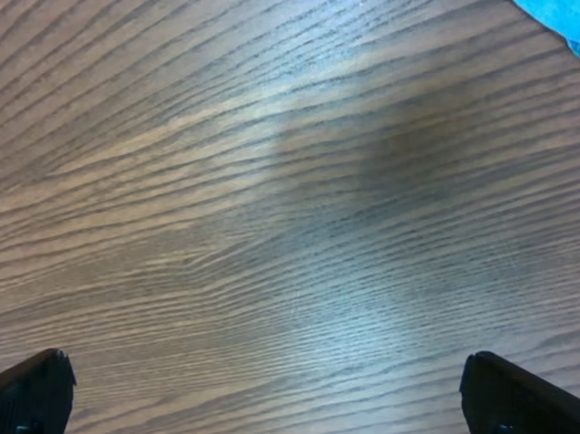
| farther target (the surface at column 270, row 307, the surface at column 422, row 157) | The surface at column 270, row 307. |
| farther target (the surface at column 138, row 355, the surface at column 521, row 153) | The surface at column 138, row 355. |
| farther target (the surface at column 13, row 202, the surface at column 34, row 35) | The surface at column 13, row 202. |
